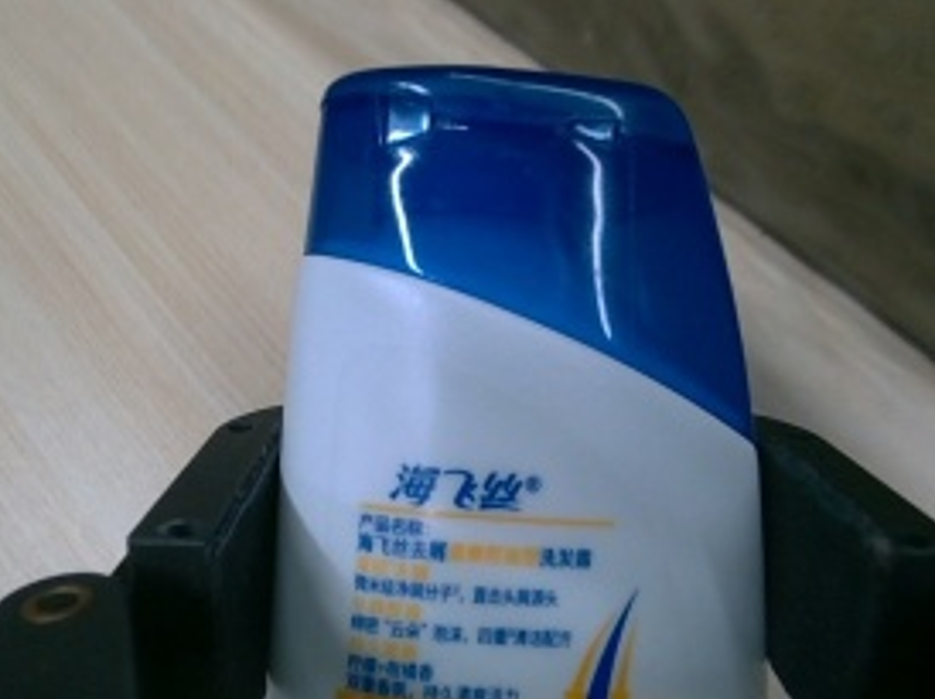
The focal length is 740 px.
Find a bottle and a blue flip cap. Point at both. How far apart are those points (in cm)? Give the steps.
Bottle: at (520, 642), depth ≈ 7.2 cm
Blue flip cap: at (513, 189), depth ≈ 7.9 cm
Offset in the image plane ≈ 4.6 cm
Depth offset = 7.9 - 7.2 = 0.7 cm
Straight-line distance = sqrt(offset in the image plane^2 + depth offset^2) = sqrt(4.6^2 + 0.7^2) = 4.7 cm
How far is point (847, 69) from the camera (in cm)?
11.5
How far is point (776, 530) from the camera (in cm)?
8.4
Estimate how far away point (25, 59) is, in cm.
19.2
